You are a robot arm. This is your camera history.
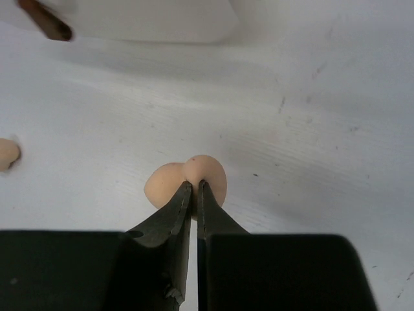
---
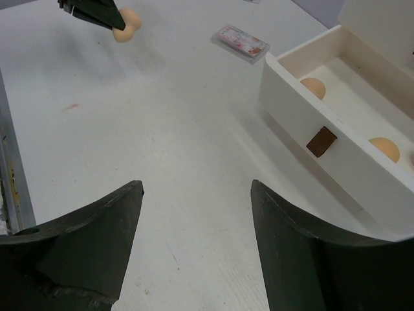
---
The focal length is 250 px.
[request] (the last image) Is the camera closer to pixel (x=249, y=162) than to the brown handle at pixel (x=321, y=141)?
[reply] Nope
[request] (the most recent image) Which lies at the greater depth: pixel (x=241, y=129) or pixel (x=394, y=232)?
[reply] Pixel (x=241, y=129), it's more distant.
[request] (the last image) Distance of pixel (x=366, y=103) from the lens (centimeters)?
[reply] Looks like 36.9 centimetres.
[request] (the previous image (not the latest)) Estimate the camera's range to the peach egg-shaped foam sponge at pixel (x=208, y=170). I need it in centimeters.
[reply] 15.2 centimetres.
